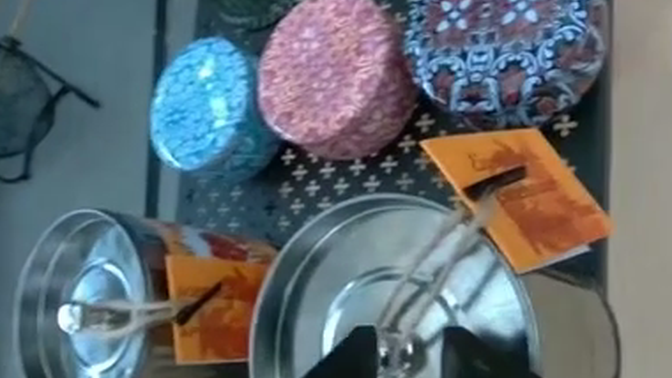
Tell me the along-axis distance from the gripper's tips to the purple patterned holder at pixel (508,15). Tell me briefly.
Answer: 9.1 cm in the pointing direction.
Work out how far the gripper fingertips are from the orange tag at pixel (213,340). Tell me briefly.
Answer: The orange tag at pixel (213,340) is 10.7 cm away.
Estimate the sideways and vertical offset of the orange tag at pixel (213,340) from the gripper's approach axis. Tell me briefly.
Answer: Move the gripper 5.9 cm left and 4.1 cm down.
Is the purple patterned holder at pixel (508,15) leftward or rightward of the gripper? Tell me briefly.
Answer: The answer is right.
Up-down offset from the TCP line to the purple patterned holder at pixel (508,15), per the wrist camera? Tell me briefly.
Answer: 6.4 cm up relative to the gripper axis.
